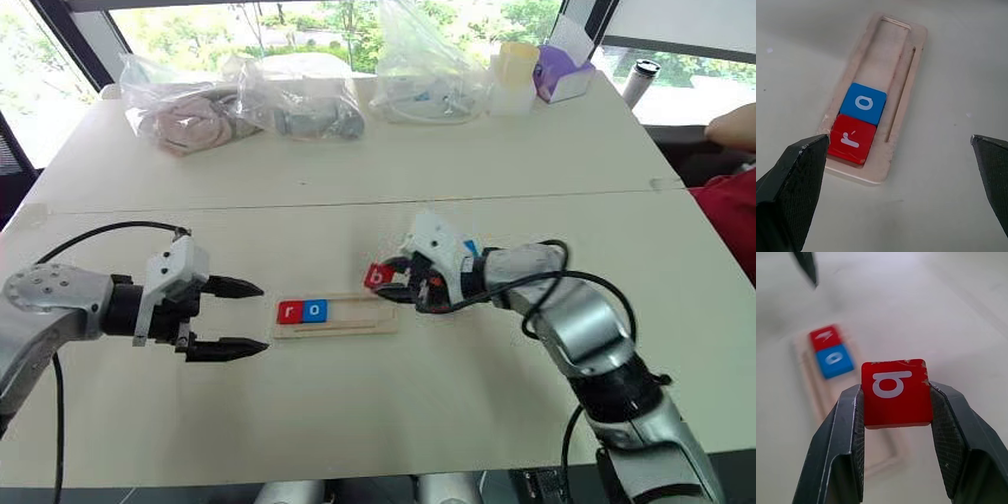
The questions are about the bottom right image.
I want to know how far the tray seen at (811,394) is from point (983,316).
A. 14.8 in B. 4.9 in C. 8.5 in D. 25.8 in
C
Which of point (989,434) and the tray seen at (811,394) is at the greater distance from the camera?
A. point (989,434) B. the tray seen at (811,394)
B
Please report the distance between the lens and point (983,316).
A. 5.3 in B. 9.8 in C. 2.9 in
B
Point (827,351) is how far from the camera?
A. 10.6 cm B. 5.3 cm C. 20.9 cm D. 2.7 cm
C
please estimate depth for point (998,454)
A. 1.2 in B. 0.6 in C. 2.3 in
C
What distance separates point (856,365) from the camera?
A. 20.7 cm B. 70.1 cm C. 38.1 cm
A
